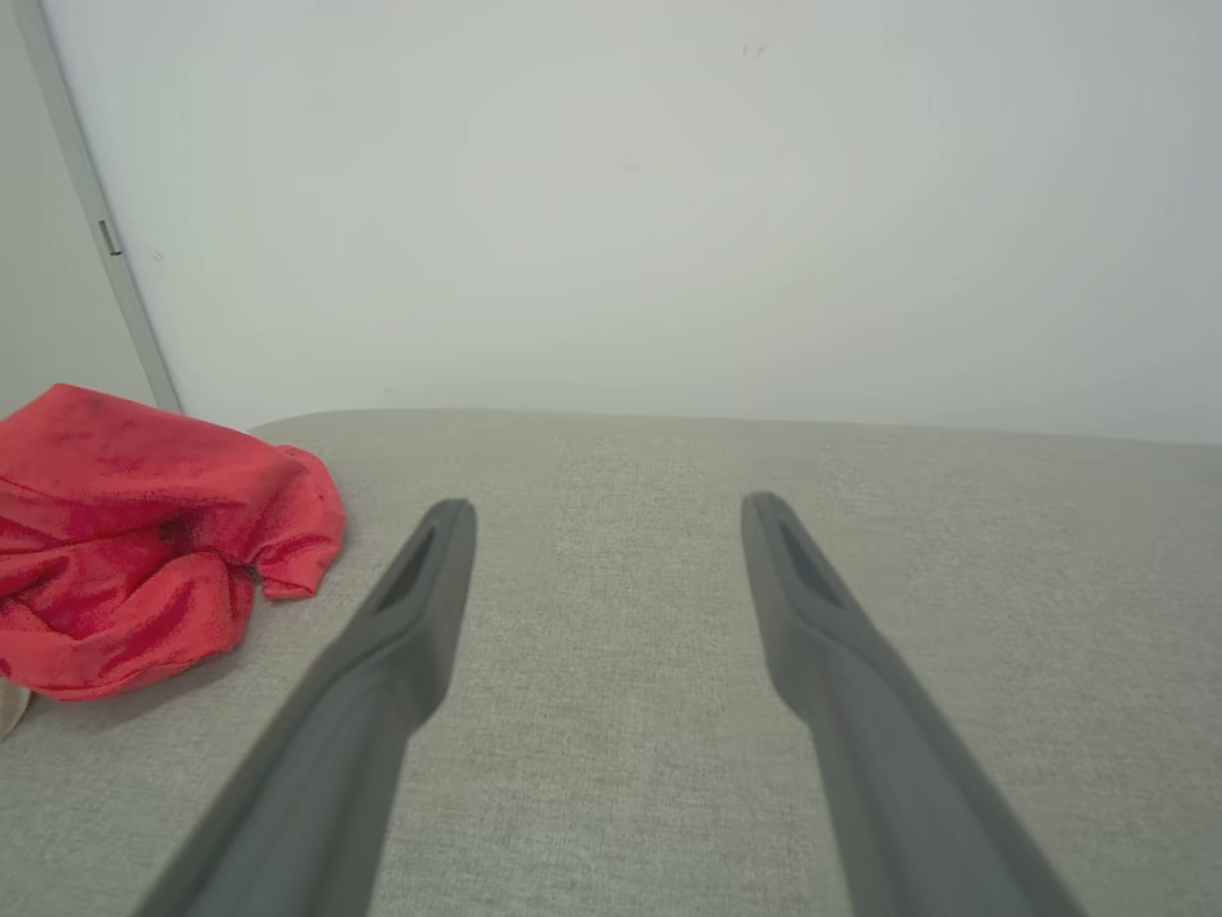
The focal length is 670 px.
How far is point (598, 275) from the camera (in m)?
0.65
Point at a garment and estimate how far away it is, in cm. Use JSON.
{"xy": [113, 543], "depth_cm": 27.2}
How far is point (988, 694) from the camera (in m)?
0.25
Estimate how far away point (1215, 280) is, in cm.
56.8
